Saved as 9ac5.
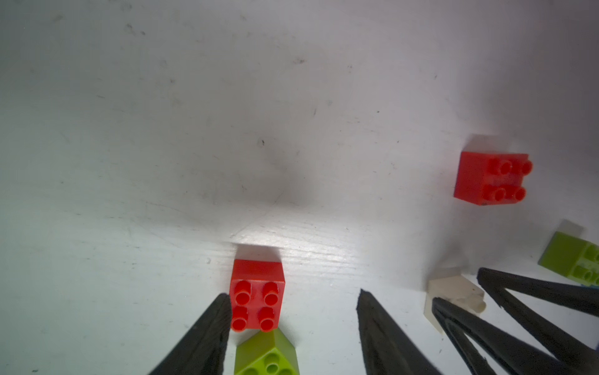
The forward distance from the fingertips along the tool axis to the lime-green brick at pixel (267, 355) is 1.2 cm.
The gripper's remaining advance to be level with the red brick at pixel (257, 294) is 2.1 cm.
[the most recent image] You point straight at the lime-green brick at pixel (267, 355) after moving 1.9 cm left and 6.6 cm down.
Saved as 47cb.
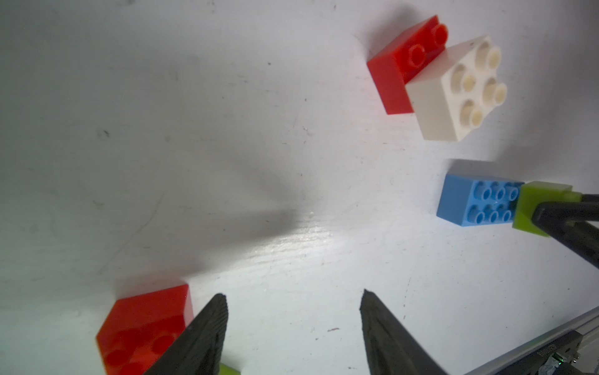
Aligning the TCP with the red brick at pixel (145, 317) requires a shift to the left.
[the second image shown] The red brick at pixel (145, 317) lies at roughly 8.9 cm from the camera.
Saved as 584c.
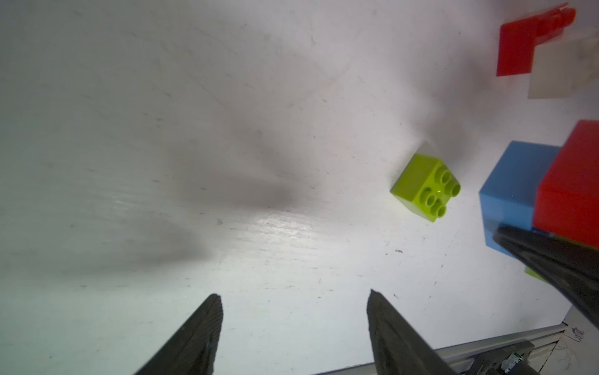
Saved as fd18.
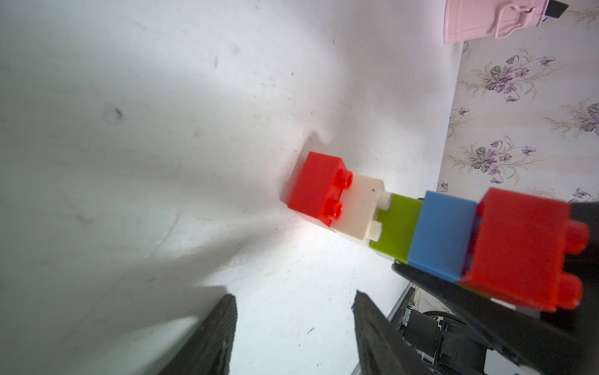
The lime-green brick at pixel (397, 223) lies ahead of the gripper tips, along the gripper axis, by 2.2 cm.
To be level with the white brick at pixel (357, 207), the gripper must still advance 2.7 cm.
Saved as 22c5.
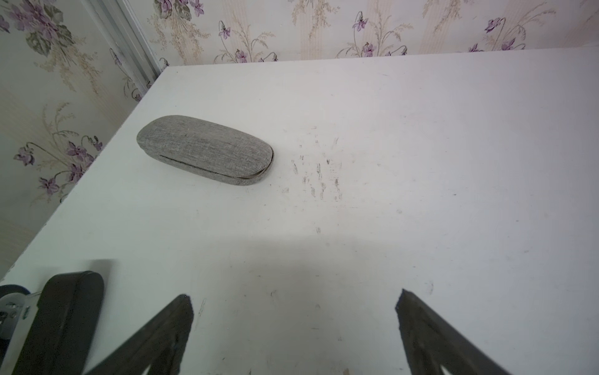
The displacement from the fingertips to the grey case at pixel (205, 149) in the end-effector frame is 9.7 cm left, 1.8 cm up and 15.4 cm forward.
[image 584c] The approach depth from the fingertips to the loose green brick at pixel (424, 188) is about 5.8 cm.
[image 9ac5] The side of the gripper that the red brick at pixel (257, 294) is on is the left.
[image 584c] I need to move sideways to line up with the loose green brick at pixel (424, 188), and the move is 8.3 cm right.
